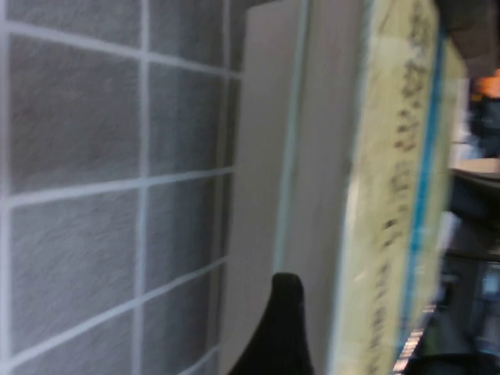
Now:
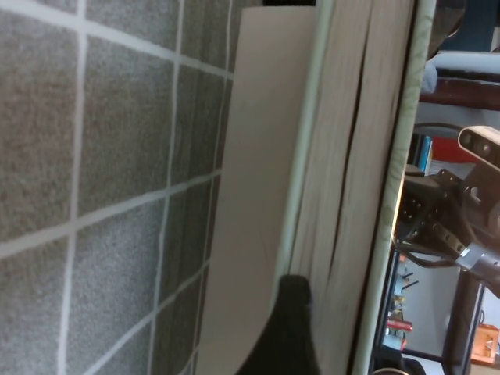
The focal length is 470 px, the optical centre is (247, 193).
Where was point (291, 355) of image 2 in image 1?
on the gripper
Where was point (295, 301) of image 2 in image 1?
on the gripper
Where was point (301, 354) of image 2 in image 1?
on the gripper
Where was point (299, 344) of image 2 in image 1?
on the gripper
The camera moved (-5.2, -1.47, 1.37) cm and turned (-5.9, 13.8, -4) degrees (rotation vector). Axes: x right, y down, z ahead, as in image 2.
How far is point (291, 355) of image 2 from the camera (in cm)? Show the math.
In image 1: it moves with the camera, so can't triangulate
Depth by eye ≈ 7.7 cm
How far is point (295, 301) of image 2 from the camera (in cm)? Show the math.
In image 1: it moves with the camera, so can't triangulate
Depth by eye ≈ 9.6 cm
